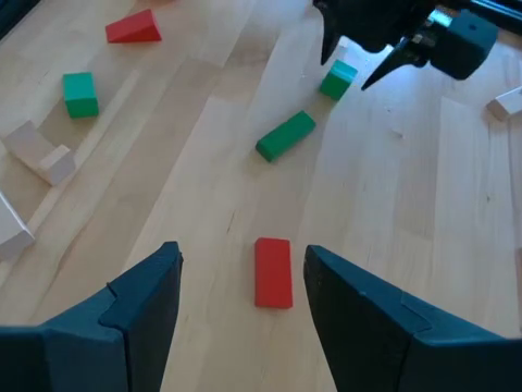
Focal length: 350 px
Across and up/down, how far is the small green cube at (x=337, y=81) from where the TCP is pointing? Measure in m. Tell me briefly. Roughly 0.141 metres to the right and 0.046 metres up.
What's the camera depth reading for the red block at (x=272, y=249)? Measure in m. Tell me briefly. It's roughly 0.329 metres from the lens.
How far does the TCP still need to travel forward to reach the level of the long green block at (x=297, y=129)? Measure in m. Tell me briefly. About 0.305 metres.
Does the long green block at (x=297, y=129) lie left or right of the jaws? Tell me briefly. Going by the photo, right.
teleop check: sideways distance from claw to the red block at (x=272, y=249)? Measure in m. Tell me briefly. Best guess: 0.045 metres to the right.
